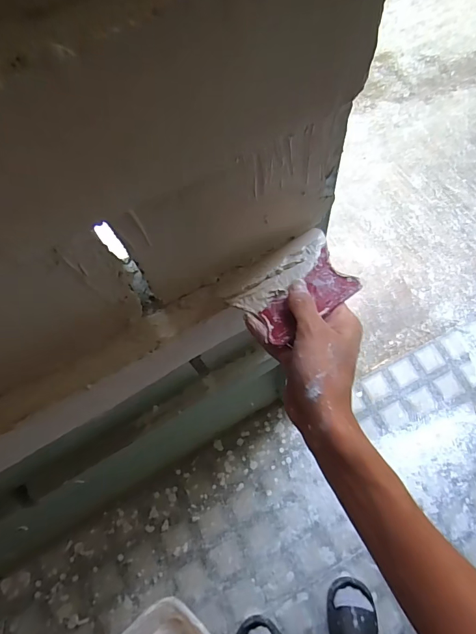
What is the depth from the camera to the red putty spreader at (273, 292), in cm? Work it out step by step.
Edge pixels: (230, 305), (323, 233)
True size across the line of sight ≈ 11.0 cm
Size in the image = sqrt((323 - 230)^2 + (305 - 233)^2) = 118 px
Focal length ≈ 400 px
Depth = focal length * true size / size in the image = 400 * 11.0 / 118 = 37.3 cm
